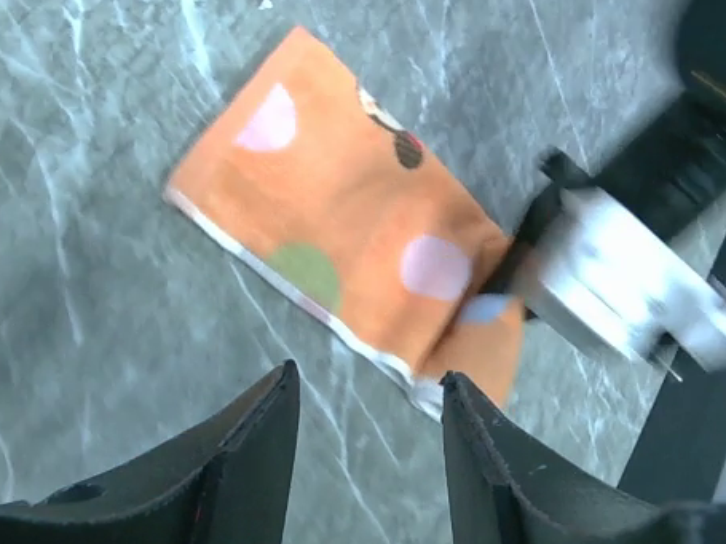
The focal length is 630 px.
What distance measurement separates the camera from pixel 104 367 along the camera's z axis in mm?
280

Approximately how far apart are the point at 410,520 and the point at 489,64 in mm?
299

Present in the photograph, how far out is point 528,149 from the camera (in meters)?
0.439

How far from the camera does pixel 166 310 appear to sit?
0.297 metres

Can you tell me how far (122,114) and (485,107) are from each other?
0.763ft

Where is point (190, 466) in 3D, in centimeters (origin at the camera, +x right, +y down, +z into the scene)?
(-2.4, 2.7, 8.6)

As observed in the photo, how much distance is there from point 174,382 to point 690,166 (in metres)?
0.253

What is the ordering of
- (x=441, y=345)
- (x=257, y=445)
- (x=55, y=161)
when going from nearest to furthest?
(x=257, y=445) → (x=55, y=161) → (x=441, y=345)

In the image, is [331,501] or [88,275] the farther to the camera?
[331,501]

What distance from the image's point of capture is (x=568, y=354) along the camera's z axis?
0.444 m

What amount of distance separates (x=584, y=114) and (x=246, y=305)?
31.0cm

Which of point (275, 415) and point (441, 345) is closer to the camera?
point (275, 415)

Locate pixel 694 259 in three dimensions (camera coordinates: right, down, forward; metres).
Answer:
(0.297, -0.012, 0.544)

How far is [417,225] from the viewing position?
0.379 meters

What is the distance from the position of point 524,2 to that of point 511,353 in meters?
0.259

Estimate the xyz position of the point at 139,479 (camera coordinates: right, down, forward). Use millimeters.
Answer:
(-29, 27, 81)

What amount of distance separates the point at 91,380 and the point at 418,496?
0.640 feet

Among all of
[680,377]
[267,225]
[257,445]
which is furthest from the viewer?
[680,377]

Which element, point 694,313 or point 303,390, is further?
point 303,390

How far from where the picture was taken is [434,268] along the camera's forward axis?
1.227 feet

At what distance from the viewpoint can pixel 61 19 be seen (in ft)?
0.935

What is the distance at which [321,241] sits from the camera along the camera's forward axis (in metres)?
0.342

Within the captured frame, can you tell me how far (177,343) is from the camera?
298mm
